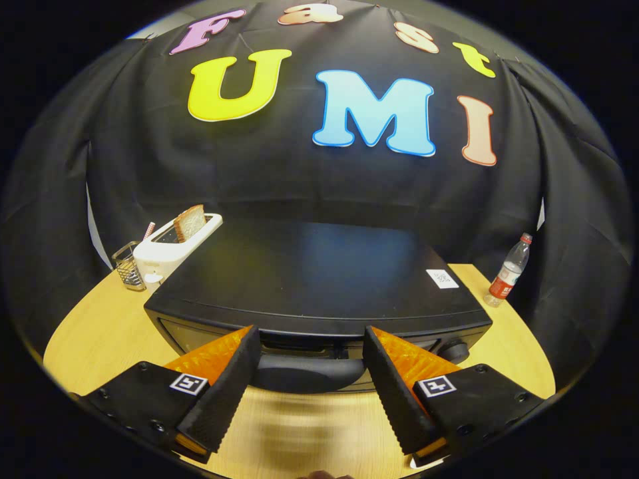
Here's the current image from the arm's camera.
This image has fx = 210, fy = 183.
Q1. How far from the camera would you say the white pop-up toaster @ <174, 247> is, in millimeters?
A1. 276 millimeters

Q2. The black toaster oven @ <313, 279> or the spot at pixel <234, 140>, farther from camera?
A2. the spot at pixel <234, 140>

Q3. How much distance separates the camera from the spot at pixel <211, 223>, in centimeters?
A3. 38.1 centimeters

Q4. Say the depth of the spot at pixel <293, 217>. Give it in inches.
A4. 23.4 inches

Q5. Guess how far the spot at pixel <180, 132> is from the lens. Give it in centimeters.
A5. 46.0 centimeters

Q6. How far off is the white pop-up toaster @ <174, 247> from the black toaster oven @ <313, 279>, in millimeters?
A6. 232 millimeters

